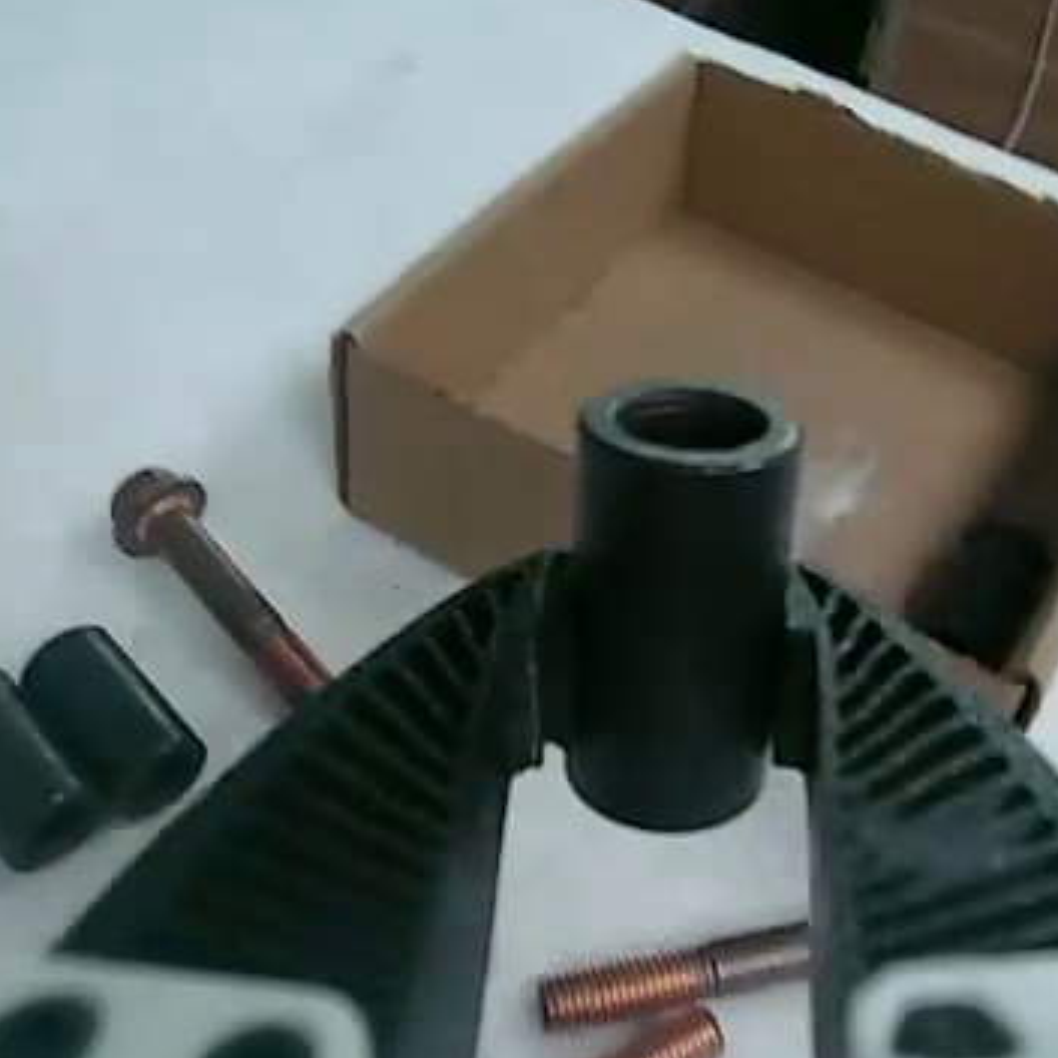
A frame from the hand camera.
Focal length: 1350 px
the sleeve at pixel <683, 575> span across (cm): 2.3
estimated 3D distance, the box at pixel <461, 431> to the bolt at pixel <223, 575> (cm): 5.6
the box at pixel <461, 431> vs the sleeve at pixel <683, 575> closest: sleeve
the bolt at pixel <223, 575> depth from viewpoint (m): 0.274
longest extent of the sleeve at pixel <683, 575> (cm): 4.2
